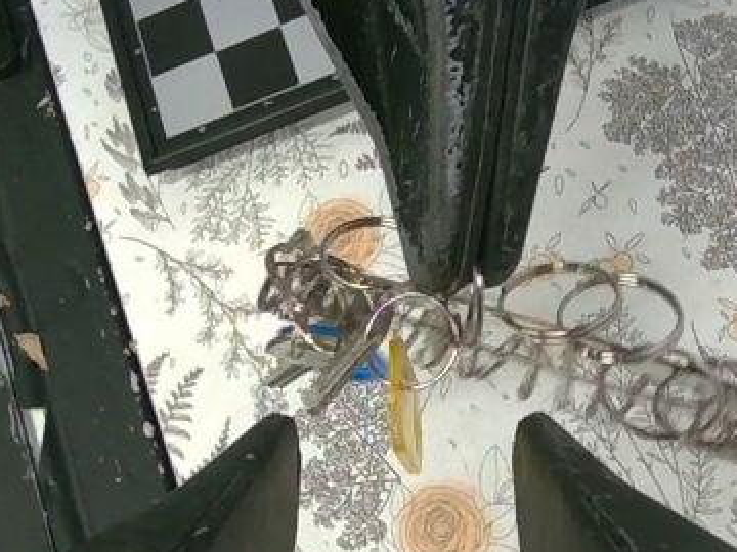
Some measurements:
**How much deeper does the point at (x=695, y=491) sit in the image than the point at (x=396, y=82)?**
about 8.4 inches

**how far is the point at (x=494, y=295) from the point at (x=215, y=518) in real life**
about 12.7 inches

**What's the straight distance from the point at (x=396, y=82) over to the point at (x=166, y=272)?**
about 12.3 inches

